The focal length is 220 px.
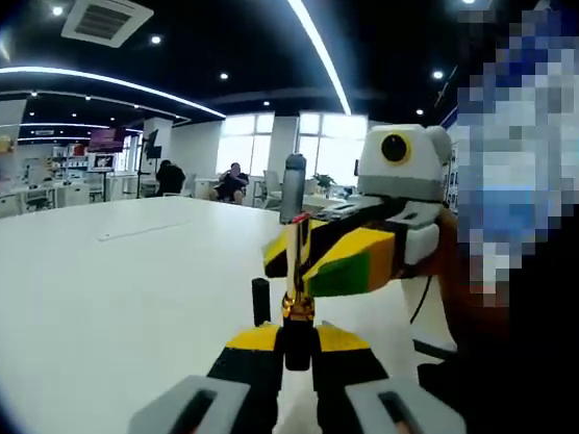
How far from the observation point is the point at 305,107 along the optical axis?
465.7cm

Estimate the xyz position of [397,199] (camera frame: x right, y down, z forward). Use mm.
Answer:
(95, -16, 177)

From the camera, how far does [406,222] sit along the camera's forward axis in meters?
0.128

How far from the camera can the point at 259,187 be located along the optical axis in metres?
4.840

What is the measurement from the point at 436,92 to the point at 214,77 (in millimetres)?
4050

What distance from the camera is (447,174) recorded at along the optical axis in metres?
2.691

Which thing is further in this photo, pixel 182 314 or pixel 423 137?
pixel 182 314

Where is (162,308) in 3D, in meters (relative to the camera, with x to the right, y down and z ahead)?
(-0.146, 0.104, 0.205)

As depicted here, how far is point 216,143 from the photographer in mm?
5512

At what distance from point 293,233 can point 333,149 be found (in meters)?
4.874

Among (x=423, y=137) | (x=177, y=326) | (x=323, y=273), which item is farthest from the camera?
(x=177, y=326)

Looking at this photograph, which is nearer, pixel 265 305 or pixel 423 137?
pixel 423 137

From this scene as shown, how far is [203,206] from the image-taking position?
0.918m

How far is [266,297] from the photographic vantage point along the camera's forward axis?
0.194 meters

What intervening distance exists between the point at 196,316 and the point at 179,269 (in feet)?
0.431

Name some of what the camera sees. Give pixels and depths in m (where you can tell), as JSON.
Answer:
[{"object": "lipstick", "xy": [295, 271], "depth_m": 0.101}, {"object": "black cap", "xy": [261, 300], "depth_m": 0.194}, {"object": "white desk", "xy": [95, 302]}]

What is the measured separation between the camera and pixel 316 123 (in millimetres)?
4733

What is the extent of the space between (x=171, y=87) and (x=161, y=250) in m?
4.913
